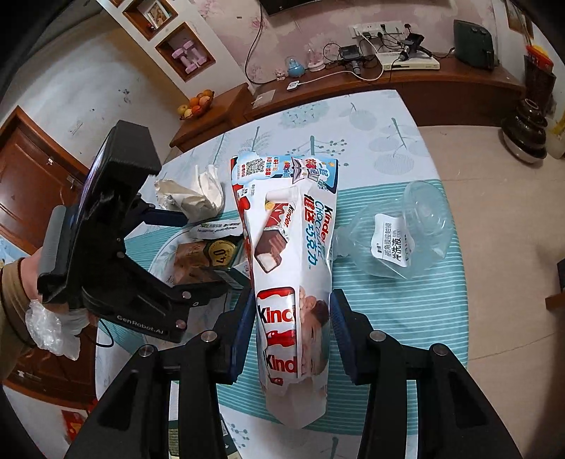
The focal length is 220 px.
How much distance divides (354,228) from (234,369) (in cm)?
13.8

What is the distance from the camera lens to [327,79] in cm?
90.9

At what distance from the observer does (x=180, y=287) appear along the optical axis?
146 millimetres

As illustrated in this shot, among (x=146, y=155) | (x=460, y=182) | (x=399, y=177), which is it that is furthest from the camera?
(x=460, y=182)

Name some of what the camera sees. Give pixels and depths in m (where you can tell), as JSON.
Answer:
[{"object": "wooden sideboard", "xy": [353, 88], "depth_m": 0.838}, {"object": "crushed clear plastic bottle", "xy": [399, 233]}, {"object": "green box", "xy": [173, 438]}]

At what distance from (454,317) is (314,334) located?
121 millimetres

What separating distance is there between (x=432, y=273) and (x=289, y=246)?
126 mm

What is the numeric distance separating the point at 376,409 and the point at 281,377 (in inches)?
2.42

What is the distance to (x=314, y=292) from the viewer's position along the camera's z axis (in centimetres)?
10.8

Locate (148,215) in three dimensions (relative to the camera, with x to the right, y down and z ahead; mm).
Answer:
(-148, -29, 188)

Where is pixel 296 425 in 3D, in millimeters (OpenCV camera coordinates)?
(3, 104, 91)

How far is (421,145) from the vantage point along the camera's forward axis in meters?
0.203

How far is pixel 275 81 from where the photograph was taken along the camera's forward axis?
1.155 m

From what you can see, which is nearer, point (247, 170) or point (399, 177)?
point (247, 170)

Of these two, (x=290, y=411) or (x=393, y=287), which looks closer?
(x=290, y=411)

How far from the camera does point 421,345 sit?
0.132 meters

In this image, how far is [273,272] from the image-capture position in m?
0.107

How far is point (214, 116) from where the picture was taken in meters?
0.971
